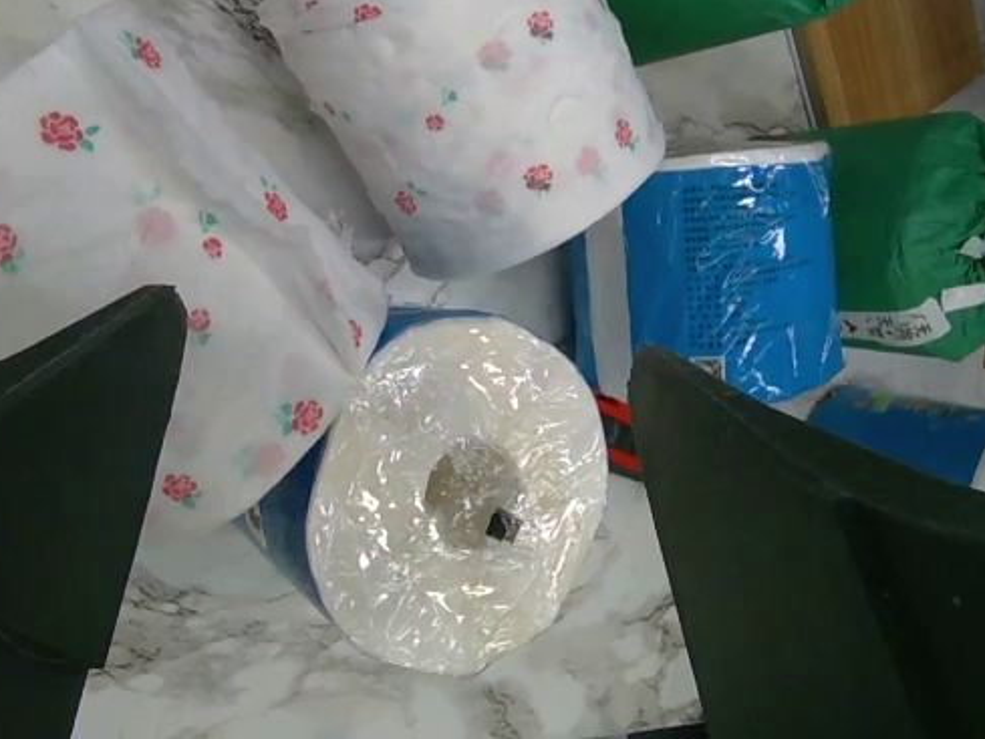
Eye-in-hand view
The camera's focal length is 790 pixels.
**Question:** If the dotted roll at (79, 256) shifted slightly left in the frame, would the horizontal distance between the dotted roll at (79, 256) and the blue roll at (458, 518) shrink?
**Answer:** no

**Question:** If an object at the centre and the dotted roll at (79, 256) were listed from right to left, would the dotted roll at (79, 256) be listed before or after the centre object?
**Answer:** after

